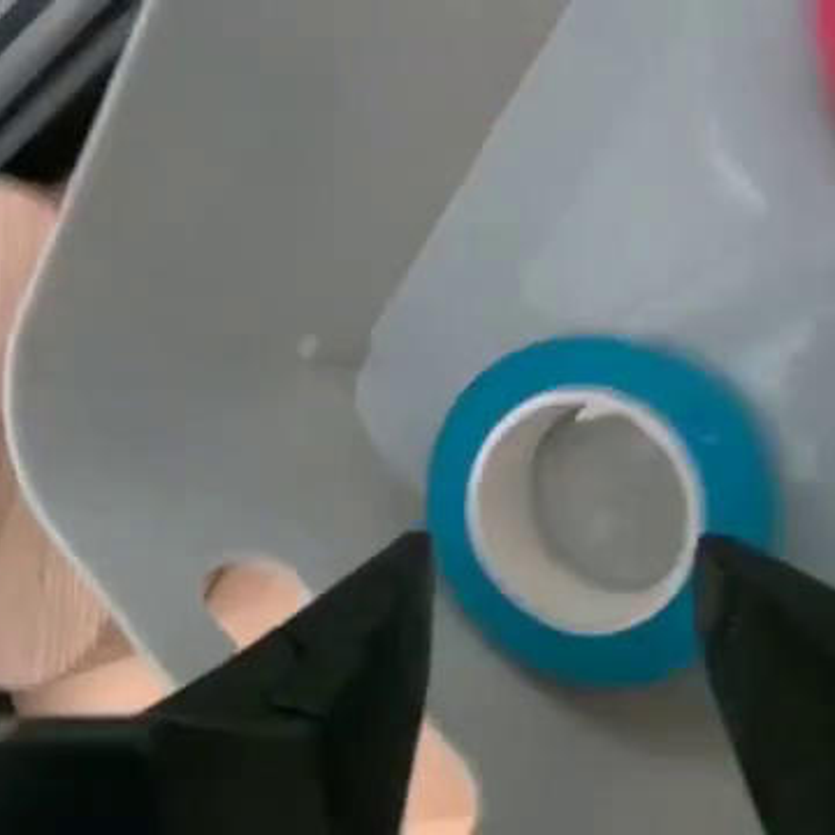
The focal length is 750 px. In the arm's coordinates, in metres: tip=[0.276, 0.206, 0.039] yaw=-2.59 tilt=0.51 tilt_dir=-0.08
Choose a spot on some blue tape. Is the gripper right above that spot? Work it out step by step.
Blue tape: at (597, 509)
Going straight down, the gripper lands at: (623, 515)
Error right in the picture ≈ -0.005 m
Error up in the picture ≈ 0.001 m
Picture right, in the arm's axes = (cos(yaw), sin(yaw)) = (cos(-2.59), sin(-2.59)) = (-0.852, -0.524)
Picture up, in the arm's axes = (-sin(yaw), cos(yaw)) = (0.524, -0.852)
Move = error right * picture right + error up * picture up = -0.005 * (-0.852, -0.524) + 0.001 * (0.524, -0.852) = (0.005, 0.002) m
Target = tip + move = (0.276, 0.206) + (0.005, 0.002) = (0.281, 0.208) m
Distance to move = sqrt(0.005^2 + 0.002^2) = 0.005 m
Lined up (within 0.02 m)? 0.005 < 0.02, so yes
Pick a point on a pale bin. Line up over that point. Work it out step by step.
Pale bin: at (277, 305)
Going straight down, the gripper lands at: (623, 515)
Error right in the picture ≈ -0.062 m
Error up in the picture ≈ 0.040 m
Picture right, in the arm's axes = (cos(yaw), sin(yaw)) = (cos(-2.59), sin(-2.59)) = (-0.852, -0.524)
Picture up, in the arm's axes = (-sin(yaw), cos(yaw)) = (0.524, -0.852)
Move = error right * picture right + error up * picture up = -0.062 * (-0.852, -0.524) + 0.040 * (0.524, -0.852) = (0.074, -0.002) m
Target = tip + move = (0.276, 0.206) + (0.074, -0.002) = (0.350, 0.204) m
Distance to move = sqrt(0.074^2 + (-0.002)^2) = 0.074 m
Lined up before moving (within 0.02 m)? 0.074 >= 0.02, so no
